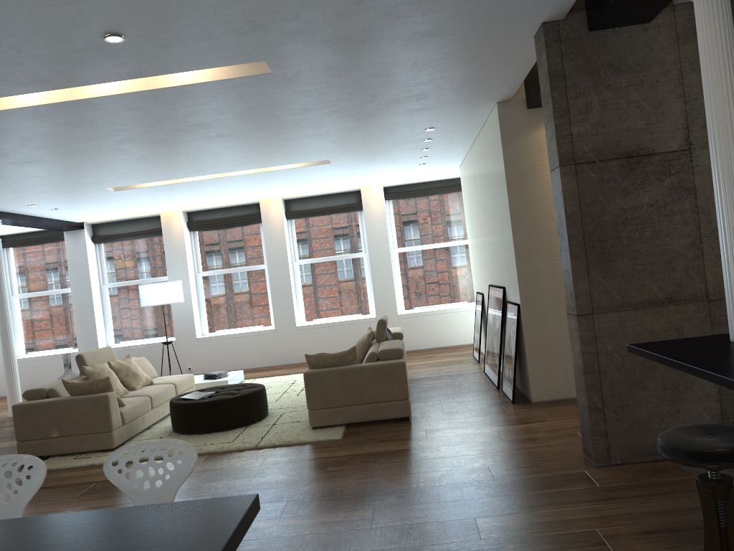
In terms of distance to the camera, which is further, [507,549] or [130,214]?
[130,214]

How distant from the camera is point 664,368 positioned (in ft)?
13.9

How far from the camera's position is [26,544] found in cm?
206

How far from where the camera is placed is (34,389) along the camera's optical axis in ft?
21.5

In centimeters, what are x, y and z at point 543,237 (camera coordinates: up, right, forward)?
(38, 175, 628)

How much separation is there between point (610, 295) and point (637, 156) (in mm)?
936

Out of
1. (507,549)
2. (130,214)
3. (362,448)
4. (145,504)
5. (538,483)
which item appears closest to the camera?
(145,504)

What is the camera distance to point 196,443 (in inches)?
244

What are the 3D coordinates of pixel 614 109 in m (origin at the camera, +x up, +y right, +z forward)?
(1.10, 1.65, 4.23)

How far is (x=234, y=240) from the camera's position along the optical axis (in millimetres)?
11881

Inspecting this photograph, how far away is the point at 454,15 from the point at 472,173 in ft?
16.3

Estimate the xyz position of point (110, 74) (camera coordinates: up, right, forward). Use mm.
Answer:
(1343, -1723, 4262)

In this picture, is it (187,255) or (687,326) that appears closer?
(687,326)

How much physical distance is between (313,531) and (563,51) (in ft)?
11.3

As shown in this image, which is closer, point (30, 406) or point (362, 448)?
point (362, 448)

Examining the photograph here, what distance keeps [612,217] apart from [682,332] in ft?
2.94

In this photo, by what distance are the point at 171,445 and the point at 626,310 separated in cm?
300

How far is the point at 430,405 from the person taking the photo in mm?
6741

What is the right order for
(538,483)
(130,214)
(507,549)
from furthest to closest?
(130,214) > (538,483) > (507,549)

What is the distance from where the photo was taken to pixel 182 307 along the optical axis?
1156 cm

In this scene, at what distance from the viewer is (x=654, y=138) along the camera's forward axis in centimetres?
422

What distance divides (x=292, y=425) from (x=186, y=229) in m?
6.30

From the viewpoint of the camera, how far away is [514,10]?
398cm
